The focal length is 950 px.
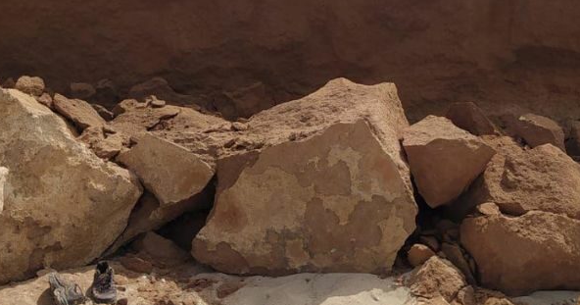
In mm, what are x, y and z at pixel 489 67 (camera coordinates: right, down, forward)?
(1193, -510, 5672)

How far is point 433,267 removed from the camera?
13.4ft

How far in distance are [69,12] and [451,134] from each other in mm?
2365

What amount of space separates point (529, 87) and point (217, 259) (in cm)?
242

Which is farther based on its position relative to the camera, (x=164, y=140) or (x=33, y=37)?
(x=33, y=37)

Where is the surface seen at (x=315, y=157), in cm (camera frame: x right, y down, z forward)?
(11, 2, 421)

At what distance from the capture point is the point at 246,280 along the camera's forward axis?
422cm

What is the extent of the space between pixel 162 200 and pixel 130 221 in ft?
0.62

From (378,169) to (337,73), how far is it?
5.16 feet

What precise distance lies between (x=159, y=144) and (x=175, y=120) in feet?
1.55

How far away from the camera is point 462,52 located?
5.65 meters

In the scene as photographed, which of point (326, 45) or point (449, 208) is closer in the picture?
point (449, 208)

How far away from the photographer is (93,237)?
170 inches

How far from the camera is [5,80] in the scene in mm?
5373

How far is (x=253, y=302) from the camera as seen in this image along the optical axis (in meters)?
4.03

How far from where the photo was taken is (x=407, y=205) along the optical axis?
13.8 ft

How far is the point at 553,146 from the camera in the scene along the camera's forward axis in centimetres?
459

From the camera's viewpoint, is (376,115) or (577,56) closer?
(376,115)

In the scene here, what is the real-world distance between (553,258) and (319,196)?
1027 mm

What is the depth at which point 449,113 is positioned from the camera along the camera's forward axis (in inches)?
197

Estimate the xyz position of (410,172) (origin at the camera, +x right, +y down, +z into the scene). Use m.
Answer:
(0.56, 0.09, 4.39)
